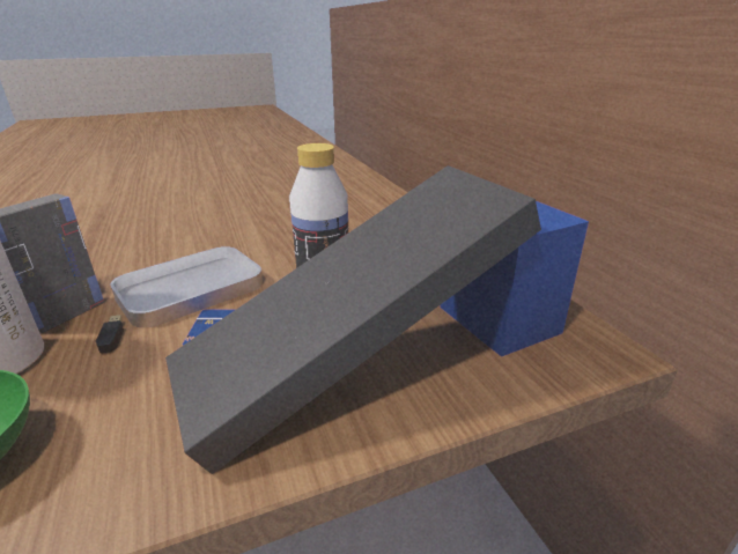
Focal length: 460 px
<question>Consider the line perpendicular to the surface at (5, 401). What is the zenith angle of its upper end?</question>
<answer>About 52 degrees</answer>
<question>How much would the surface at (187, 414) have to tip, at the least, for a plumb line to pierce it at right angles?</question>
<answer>About 24 degrees</answer>
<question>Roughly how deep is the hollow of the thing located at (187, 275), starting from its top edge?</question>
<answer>About 1.2 cm</answer>
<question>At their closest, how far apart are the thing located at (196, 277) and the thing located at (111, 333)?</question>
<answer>About 0.5 cm</answer>
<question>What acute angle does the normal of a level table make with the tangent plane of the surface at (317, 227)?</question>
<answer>About 0 degrees</answer>
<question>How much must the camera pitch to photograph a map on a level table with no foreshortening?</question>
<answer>About 62 degrees</answer>
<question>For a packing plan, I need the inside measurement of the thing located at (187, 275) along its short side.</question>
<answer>About 8.2 cm</answer>
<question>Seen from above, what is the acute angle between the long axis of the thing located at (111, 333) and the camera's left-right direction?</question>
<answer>About 76 degrees</answer>
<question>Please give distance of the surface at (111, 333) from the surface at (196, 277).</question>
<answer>About 11.4 cm</answer>
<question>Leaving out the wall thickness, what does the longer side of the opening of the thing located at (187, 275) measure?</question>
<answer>About 12.0 cm</answer>
